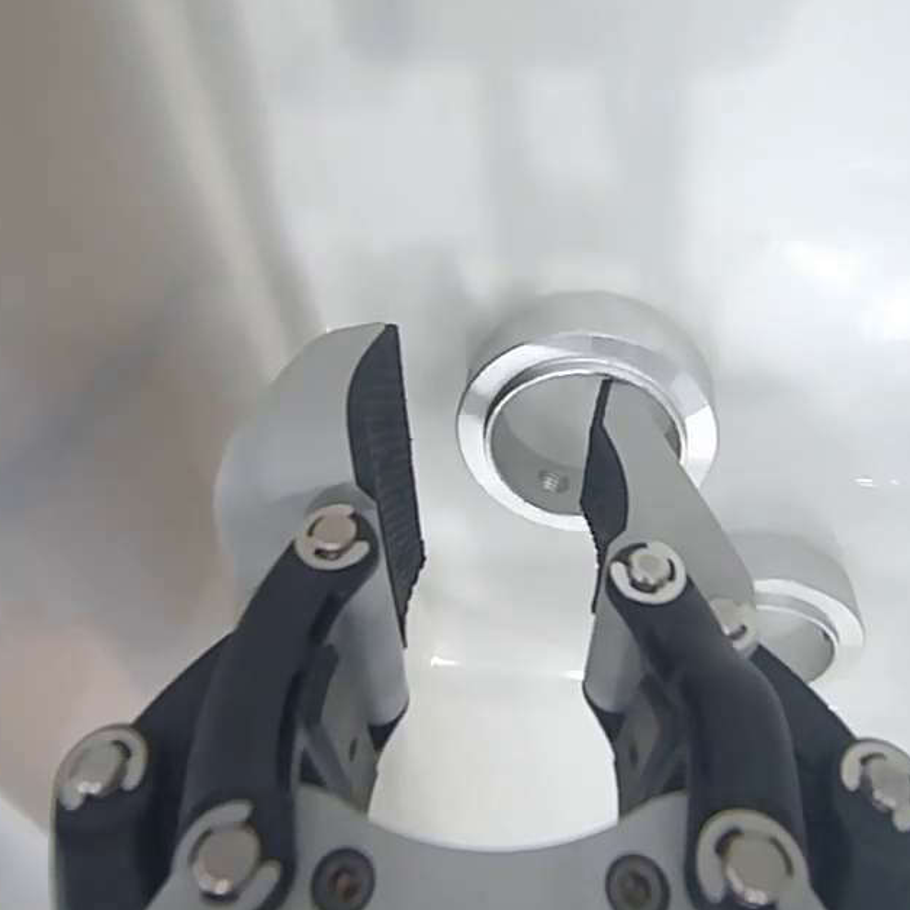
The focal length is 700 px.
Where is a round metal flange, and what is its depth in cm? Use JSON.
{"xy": [534, 378], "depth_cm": 12.7}
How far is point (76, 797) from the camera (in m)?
0.068
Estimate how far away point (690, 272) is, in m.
0.124
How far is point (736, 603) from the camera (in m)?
0.088
